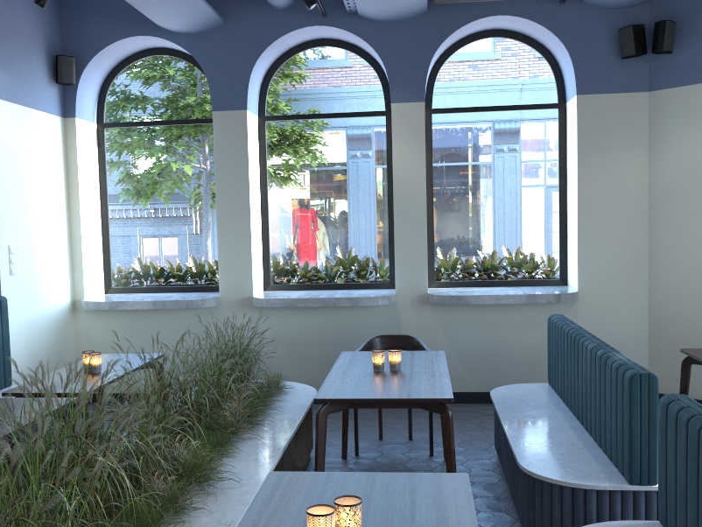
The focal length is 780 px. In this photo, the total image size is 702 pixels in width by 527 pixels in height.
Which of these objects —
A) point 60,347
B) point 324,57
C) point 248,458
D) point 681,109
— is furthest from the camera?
point 324,57

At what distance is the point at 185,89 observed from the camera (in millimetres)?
7542

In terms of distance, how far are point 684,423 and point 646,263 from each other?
434cm

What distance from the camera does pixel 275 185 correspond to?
751 cm

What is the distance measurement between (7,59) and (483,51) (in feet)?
13.6

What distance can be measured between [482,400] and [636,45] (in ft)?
10.7

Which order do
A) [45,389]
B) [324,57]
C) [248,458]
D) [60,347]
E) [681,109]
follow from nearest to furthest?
1. [45,389]
2. [248,458]
3. [681,109]
4. [60,347]
5. [324,57]

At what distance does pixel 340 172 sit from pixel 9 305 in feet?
10.4

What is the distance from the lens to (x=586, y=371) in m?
4.26

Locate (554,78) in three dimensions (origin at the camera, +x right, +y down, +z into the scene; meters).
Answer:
(1.87, -1.70, 7.23)

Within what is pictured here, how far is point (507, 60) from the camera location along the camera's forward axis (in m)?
7.26

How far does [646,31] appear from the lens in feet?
21.9

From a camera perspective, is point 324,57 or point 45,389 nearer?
point 45,389

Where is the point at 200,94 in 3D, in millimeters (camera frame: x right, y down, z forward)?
(-1456, -1642, 7531)

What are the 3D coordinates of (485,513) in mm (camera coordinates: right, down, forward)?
(749, 1393, 4317)

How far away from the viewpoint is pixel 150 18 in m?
6.68

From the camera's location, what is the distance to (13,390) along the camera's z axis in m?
4.26

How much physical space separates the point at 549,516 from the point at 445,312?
3.43m

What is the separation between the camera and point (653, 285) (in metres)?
6.74

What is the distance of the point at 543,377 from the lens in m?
6.89

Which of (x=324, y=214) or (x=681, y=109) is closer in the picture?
(x=681, y=109)

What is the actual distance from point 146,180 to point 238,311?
1.68 m

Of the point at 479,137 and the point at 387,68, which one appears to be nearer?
the point at 387,68
